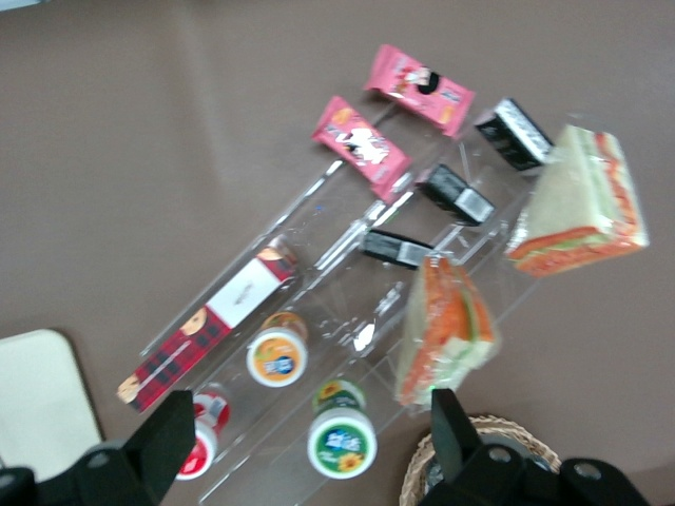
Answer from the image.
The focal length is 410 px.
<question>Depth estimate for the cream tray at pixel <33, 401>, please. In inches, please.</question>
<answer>About 21.7 in from the camera.</answer>
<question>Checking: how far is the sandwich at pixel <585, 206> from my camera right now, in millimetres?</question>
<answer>312 mm from the camera.</answer>
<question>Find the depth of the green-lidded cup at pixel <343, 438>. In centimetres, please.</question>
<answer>Close to 33.1 cm.</answer>
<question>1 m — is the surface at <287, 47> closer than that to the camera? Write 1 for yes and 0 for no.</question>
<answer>1</answer>
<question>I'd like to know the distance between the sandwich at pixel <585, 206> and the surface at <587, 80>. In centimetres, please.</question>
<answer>About 32.4 cm.</answer>
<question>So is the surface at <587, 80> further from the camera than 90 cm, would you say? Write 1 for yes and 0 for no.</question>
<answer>0</answer>
